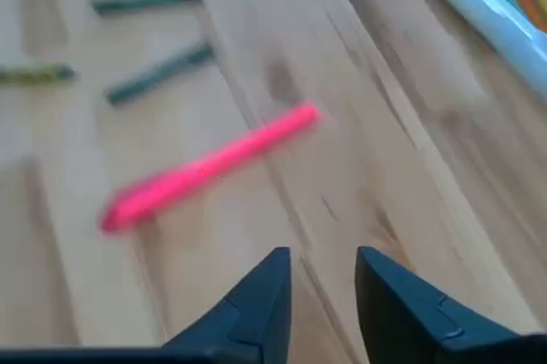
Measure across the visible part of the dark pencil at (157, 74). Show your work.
Actual size ~ 7.3 cm
Endpoints: (109, 99), (212, 48)
Size in the image = sqrt((212 - 109)**2 + (99 - 48)**2) = 115 px
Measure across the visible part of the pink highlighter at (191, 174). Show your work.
Actual size ~ 13.8 cm
Endpoints: (102, 221), (316, 110)
Size in the image = sqrt((316 - 102)**2 + (221 - 110)**2) = 241 px
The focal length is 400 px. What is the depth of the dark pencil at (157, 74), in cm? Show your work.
Distance = focal length * actual size / size in the image = 400 * 7.3 / 115 = 25.4 cm
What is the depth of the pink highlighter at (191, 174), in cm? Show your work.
Distance = focal length * actual size / size in the image = 400 * 13.8 / 241 = 22.9 cm
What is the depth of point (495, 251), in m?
0.209
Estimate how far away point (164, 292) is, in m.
0.211
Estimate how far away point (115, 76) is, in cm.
25.3
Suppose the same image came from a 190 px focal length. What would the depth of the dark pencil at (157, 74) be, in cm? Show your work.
Distance = focal length * actual size / size in the image = 190 * 7.3 / 115 = 12.1 cm
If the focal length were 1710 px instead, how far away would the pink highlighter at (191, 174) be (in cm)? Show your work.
Distance = focal length * actual size / size in the image = 1710 * 13.8 / 241 = 97.9 cm
